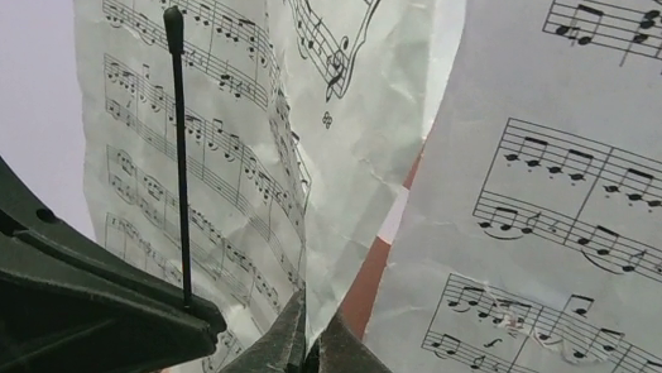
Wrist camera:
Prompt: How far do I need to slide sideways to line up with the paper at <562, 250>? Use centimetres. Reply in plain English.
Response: Compared with the fingertips, the paper at <562, 250> sits off to the side by 5.7 centimetres to the right.

